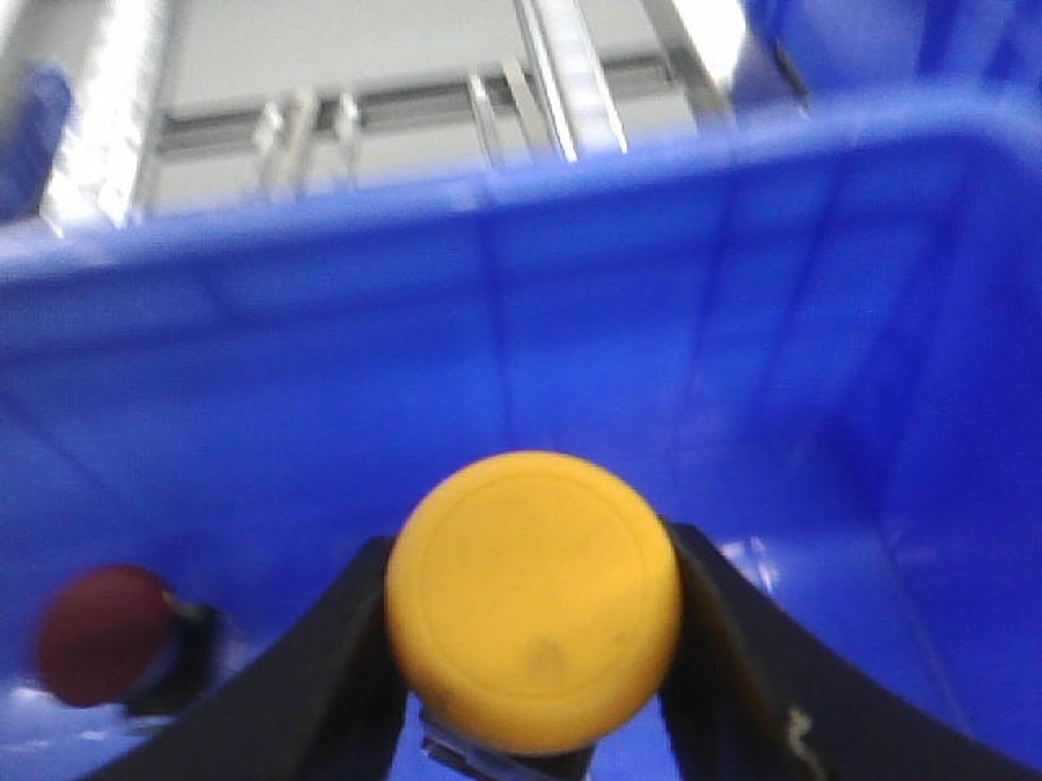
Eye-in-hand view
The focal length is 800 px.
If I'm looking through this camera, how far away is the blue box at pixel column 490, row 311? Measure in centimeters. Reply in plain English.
The blue box at pixel column 490, row 311 has a depth from the camera of 23.2 cm.

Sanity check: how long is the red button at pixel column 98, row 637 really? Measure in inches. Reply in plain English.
In real life, the red button at pixel column 98, row 637 is about 2.2 in long.

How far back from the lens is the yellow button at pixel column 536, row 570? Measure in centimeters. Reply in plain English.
From the lens, the yellow button at pixel column 536, row 570 is about 10.4 cm away.

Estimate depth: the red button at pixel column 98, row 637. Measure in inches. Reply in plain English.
From the viewpoint of this photo, the red button at pixel column 98, row 637 is 8.9 in away.

